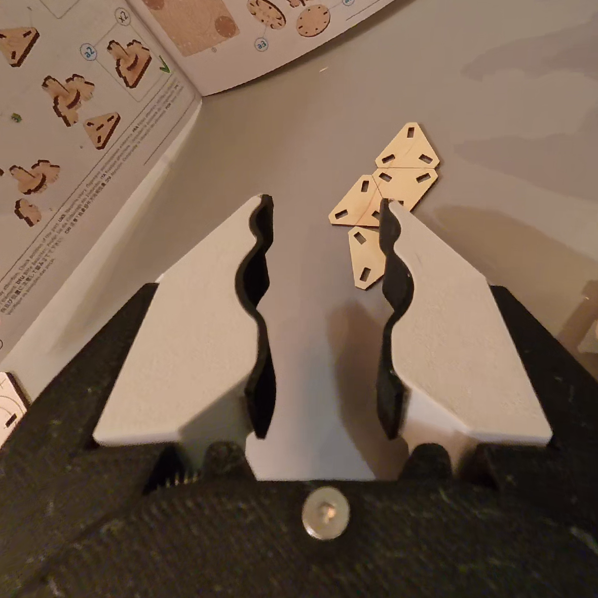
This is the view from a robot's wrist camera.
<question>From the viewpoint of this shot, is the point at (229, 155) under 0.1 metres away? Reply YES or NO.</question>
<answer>NO</answer>
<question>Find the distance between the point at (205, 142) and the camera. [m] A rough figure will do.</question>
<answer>0.23</answer>
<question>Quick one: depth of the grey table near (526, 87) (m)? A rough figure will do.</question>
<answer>0.16</answer>
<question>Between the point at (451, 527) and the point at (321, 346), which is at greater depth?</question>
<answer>point at (321, 346)</answer>
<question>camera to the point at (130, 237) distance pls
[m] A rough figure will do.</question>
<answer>0.22</answer>
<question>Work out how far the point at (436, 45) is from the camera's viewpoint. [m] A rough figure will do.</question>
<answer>0.19</answer>
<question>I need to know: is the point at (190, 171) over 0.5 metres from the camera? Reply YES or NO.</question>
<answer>NO</answer>
